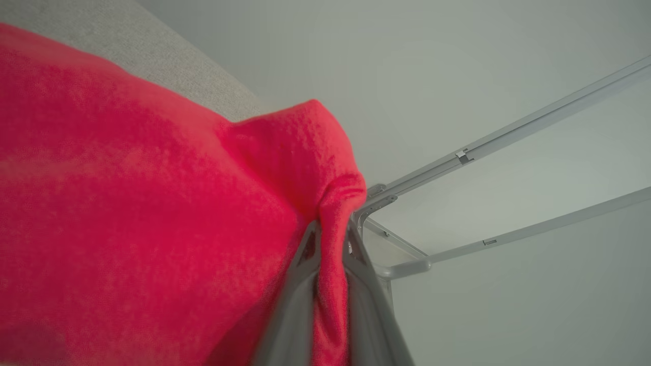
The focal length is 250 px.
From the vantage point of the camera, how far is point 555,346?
56.1 centimetres

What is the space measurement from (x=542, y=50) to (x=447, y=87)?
0.697 feet

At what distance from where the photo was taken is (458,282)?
78.2cm

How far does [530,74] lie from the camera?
0.589 m

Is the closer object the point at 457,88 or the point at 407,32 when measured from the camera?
the point at 407,32

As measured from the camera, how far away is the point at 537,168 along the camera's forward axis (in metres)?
0.819

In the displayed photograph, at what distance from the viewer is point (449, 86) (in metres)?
0.608

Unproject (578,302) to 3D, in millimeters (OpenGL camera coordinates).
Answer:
(625, -245, -591)

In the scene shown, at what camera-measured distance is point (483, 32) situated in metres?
0.514

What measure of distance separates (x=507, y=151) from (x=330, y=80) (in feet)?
1.953

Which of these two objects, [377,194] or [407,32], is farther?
[377,194]

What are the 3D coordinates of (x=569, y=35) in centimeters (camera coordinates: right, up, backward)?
(53.2, 36.8, -51.4)

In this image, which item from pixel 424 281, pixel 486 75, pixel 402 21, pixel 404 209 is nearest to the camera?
pixel 402 21

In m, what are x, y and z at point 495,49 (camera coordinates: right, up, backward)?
(0.377, 0.343, -0.541)

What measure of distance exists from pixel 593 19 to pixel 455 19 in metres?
0.303

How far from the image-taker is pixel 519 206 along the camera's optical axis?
3.217 feet

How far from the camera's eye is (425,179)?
857mm

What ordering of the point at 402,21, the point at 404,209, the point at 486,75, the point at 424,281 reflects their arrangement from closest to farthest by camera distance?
the point at 402,21
the point at 486,75
the point at 424,281
the point at 404,209

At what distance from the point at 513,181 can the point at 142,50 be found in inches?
41.58

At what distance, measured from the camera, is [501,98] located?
63.9cm

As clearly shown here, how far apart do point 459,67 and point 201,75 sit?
1.868ft

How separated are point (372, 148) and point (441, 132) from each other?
8.00 inches

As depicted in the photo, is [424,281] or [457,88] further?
[424,281]
